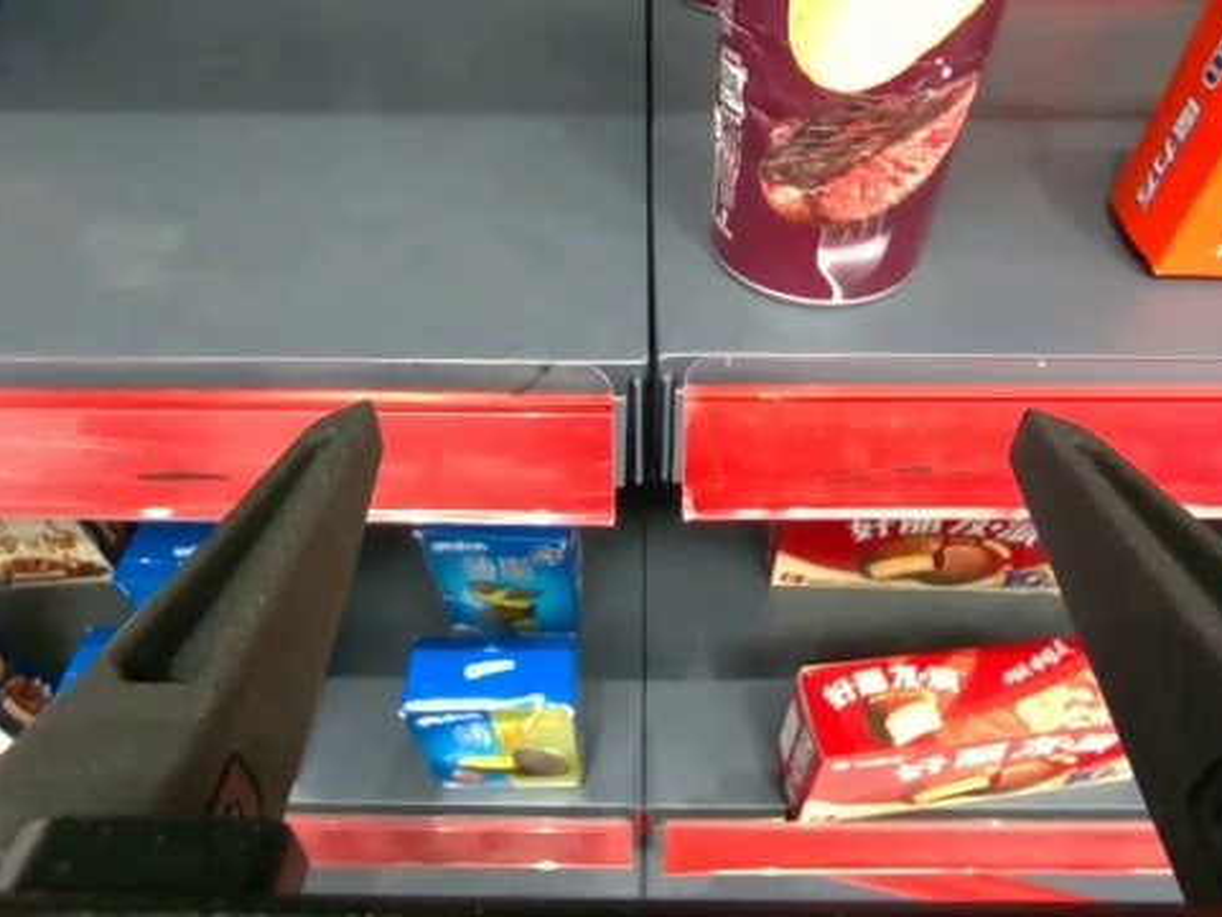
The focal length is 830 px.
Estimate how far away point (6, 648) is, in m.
0.530
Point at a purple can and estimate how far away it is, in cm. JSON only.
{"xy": [846, 72], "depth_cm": 19.3}
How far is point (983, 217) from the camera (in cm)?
27.0
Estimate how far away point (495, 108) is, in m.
0.324
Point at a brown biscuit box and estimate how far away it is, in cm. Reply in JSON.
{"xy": [955, 727], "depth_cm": 47.5}
